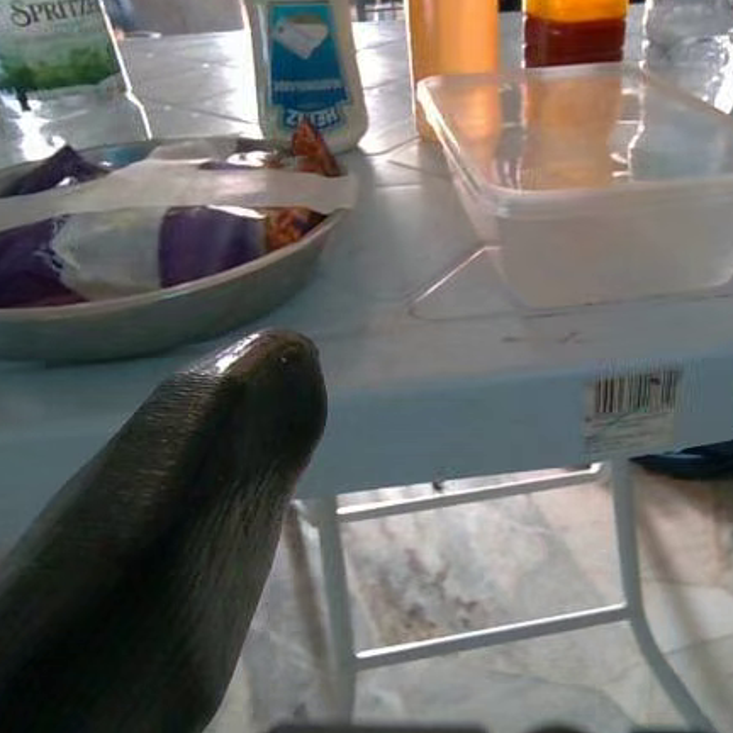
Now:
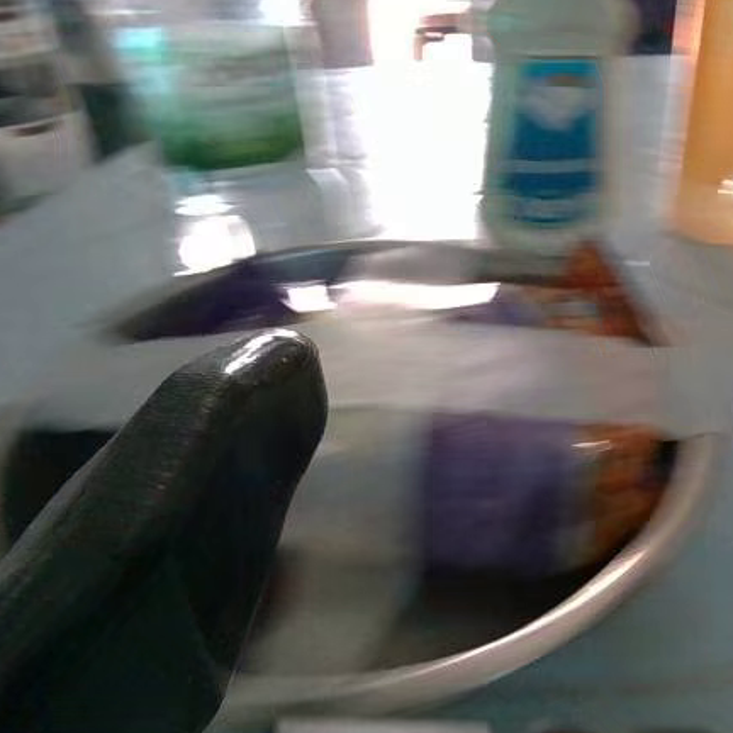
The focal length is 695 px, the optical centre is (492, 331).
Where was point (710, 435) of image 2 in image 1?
[342, 210]
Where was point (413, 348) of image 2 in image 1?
[168, 182]
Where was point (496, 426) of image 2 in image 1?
[209, 211]
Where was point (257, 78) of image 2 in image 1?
[61, 21]
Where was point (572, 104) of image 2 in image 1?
[313, 37]
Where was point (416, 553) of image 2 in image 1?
[156, 275]
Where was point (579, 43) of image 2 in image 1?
out of view
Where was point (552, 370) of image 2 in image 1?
[254, 186]
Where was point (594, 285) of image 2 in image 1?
[303, 147]
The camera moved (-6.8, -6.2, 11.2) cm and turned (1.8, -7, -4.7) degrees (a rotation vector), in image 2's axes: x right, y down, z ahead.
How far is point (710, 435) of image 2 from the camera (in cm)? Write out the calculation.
Match in image 1: (342, 210)
Lens distortion: small
Corrected for the turn = (342, 210) rotated by (-1.8, 7, 4.7) degrees = (439, 226)
Shift in x = 439 - 710 = -271 px
Pixels from centre = 439 - 492 = -53 px
Depth = (focal length * move right - pixels from centre * move ahead) / shift = (695 * (-6.8) - (-53) * 11.2) / (-271) = (-4726 - (-593.6)) / (-271) = -4132.4 / (-271) = 15.2 cm
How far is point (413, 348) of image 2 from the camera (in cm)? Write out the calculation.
Match in image 1: (168, 182)
Lens distortion: small
Corrected for the turn = (168, 182) rotated by (-1.8, 7, 4.7) degrees = (279, 190)
Shift in y = 190 - 348 = -158 px
Pixels from centre = 190 - 331 = -141 px
Depth = (focal length * move down - pixels from centre * move ahead) / shift = (695 * (-6.2) - (-141) * 11.2) / (-158) = (-4309 - (-1579.2)) / (-158) = -2729.8 / (-158) = 17.3 cm
